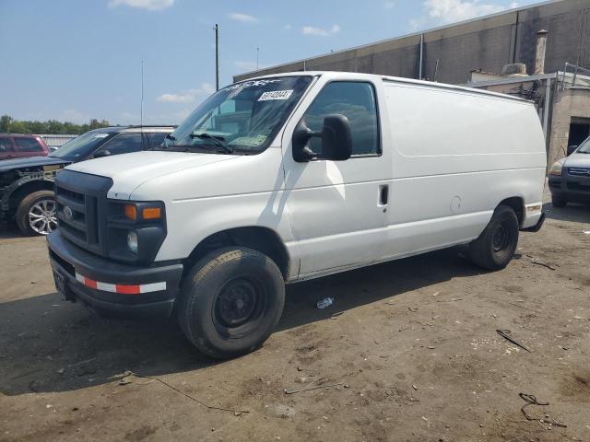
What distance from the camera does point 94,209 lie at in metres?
3.45

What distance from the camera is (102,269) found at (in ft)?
10.9

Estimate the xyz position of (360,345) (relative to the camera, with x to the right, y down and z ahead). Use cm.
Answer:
(55, 104, 402)

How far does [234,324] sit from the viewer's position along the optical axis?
3.77 m

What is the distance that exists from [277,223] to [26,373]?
2.19 meters

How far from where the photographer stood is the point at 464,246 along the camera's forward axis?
6.16m

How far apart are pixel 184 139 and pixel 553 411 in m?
3.53

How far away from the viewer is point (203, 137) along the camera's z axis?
4.16 meters

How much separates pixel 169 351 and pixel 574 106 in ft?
56.2

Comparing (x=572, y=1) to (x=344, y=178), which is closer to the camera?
(x=344, y=178)

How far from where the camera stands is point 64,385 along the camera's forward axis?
3.43 meters

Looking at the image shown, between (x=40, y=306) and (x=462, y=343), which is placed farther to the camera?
(x=40, y=306)

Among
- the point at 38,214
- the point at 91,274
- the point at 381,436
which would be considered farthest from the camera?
the point at 38,214

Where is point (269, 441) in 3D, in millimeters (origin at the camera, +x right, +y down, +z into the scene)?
(-147, 1277, 2791)

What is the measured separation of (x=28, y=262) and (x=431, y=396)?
5.68 m

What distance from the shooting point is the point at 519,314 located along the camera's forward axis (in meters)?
4.75

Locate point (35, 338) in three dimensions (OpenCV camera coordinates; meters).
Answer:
(-2.26, 1.03, 4.21)

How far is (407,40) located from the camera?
118 feet

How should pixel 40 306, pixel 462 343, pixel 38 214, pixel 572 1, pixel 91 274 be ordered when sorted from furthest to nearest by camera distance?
1. pixel 572 1
2. pixel 38 214
3. pixel 40 306
4. pixel 462 343
5. pixel 91 274

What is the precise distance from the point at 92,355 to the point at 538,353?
142 inches

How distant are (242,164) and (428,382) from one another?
2.08 metres

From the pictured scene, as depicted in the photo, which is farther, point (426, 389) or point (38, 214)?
point (38, 214)

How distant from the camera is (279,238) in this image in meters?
3.87
